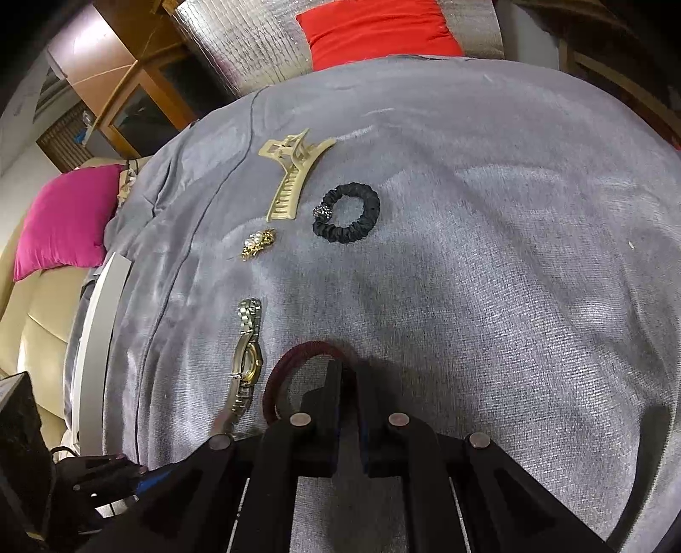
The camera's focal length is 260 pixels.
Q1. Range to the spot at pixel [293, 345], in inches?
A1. 5.9

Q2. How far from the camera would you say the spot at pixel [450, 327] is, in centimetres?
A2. 11.9

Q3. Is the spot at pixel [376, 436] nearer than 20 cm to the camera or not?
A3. yes

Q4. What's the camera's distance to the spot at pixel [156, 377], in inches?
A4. 7.6

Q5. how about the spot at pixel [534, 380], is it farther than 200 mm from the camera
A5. no

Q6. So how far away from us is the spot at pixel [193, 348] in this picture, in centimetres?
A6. 19.0

